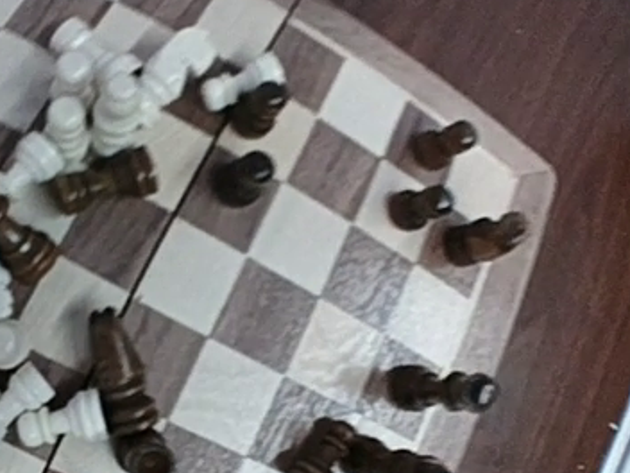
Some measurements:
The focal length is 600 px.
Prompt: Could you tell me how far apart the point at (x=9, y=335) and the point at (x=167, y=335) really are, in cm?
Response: roughly 5.2 cm

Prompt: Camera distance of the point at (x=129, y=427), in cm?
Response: roughly 16.3 cm

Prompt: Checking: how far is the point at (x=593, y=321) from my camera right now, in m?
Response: roughly 0.301 m

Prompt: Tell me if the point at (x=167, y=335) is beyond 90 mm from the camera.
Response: yes

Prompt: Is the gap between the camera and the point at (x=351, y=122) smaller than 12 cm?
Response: no

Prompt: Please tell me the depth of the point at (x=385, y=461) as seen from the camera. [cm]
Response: roughly 18.3 cm

